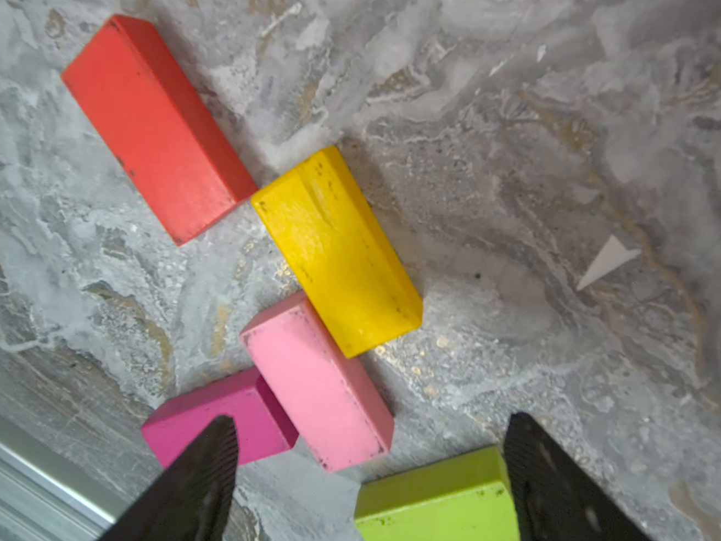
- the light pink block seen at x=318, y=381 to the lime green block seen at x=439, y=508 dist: 0.062 m
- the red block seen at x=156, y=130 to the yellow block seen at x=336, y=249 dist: 0.065 m
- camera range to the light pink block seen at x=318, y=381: 0.126 m
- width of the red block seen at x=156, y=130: 0.032 m
